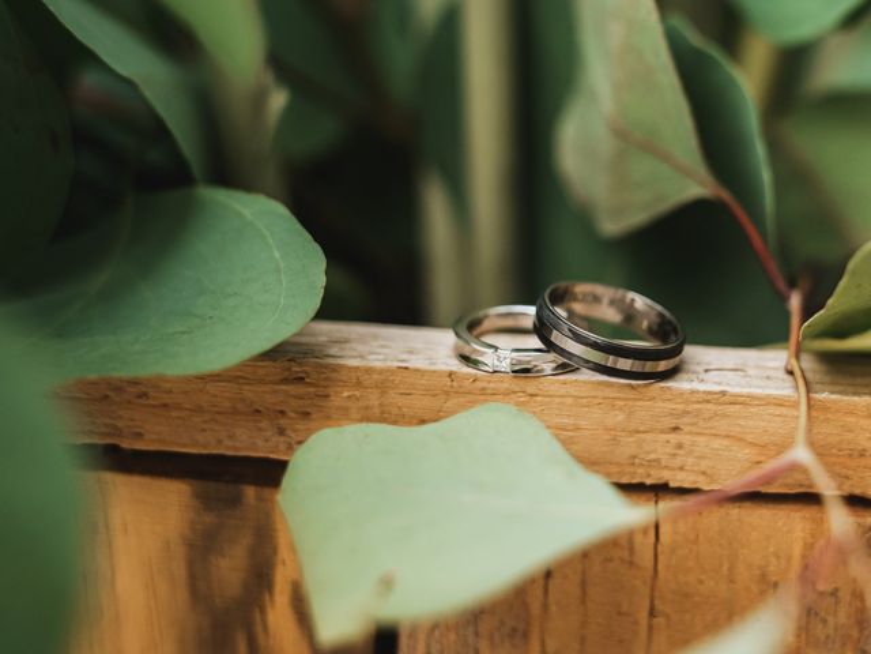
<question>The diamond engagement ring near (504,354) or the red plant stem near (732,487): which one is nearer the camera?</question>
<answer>the red plant stem</answer>
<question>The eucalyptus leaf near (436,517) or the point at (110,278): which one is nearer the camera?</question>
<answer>the eucalyptus leaf near (436,517)</answer>
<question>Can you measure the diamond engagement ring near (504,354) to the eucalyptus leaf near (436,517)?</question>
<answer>approx. 4.6 centimetres</answer>
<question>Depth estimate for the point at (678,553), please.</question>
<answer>approx. 21.7 centimetres</answer>
